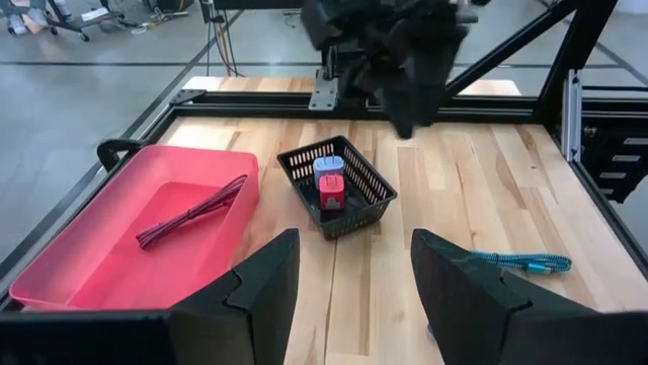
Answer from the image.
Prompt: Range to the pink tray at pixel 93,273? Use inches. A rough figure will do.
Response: That's 16 in.

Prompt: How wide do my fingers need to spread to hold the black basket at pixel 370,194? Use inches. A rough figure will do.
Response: Around 4 in across.

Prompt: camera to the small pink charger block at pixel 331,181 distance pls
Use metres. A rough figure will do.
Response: It's 0.46 m away.

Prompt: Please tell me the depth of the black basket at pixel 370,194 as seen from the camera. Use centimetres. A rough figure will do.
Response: 47 cm from the camera.

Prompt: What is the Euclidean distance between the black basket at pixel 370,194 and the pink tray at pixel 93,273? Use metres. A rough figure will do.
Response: I get 0.38 m.

